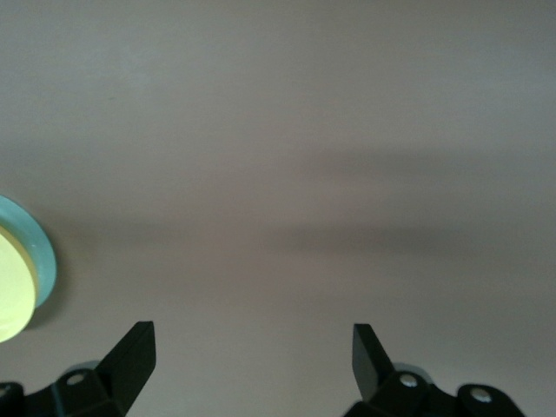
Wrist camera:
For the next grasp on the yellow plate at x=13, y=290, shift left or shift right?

Left.

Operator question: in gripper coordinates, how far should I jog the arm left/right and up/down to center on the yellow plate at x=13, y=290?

29.7 centimetres to the left; 6.0 centimetres down.

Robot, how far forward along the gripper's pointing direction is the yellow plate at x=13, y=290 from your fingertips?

22.0 centimetres.

